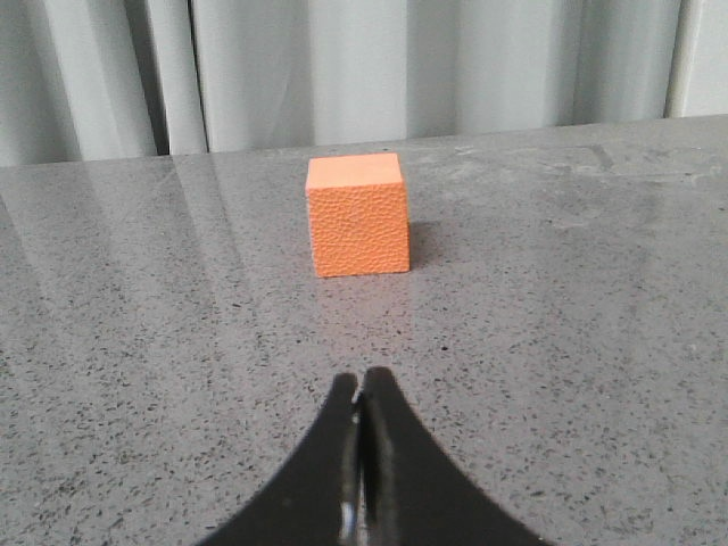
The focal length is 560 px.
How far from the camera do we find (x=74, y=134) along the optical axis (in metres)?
0.655

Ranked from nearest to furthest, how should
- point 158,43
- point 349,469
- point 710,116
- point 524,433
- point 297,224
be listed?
point 349,469 < point 524,433 < point 297,224 < point 158,43 < point 710,116

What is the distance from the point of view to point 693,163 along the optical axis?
50.1 cm

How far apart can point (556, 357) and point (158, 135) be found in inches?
21.47

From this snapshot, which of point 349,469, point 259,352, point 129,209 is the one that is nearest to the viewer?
point 349,469

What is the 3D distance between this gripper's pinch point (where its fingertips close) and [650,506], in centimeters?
12.9

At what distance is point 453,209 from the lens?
443mm

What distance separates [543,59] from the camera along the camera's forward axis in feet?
2.006

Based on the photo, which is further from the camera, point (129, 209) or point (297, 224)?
point (129, 209)

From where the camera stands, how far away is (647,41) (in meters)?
0.605

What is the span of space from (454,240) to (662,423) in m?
0.192

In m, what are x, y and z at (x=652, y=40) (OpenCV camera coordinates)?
(0.312, -0.234, 0.604)

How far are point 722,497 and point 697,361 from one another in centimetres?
8.0

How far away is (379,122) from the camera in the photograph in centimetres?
64.2

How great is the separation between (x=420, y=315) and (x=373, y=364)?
49mm

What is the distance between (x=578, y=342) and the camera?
27.4cm

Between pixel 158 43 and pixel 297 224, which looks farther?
pixel 158 43

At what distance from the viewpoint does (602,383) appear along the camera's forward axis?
246 mm

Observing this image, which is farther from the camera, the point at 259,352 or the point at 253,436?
the point at 259,352

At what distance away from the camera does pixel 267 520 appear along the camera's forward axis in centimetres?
6.5

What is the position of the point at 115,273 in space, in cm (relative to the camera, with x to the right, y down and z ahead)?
(-16.4, 0.9, 37.9)

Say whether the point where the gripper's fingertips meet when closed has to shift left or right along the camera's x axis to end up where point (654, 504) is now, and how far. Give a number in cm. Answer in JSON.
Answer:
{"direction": "right", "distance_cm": 9.6}

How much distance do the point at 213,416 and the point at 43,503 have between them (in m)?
0.067

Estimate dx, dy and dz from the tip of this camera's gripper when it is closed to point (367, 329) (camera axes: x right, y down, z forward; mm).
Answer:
(1, 5, 181)

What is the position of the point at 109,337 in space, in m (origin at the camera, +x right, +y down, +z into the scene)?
(-0.136, 0.042, 0.306)

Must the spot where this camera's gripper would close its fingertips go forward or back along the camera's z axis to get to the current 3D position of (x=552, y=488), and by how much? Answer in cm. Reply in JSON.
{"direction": "forward", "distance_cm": 8.2}

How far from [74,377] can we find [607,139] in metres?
0.535
